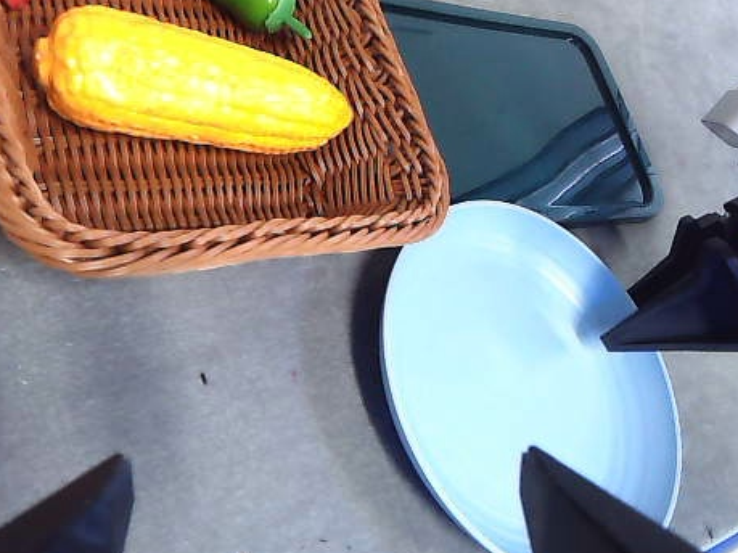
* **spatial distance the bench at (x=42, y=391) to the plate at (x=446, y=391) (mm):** 192
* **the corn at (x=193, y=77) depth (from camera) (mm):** 293
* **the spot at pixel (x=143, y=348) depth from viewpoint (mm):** 294
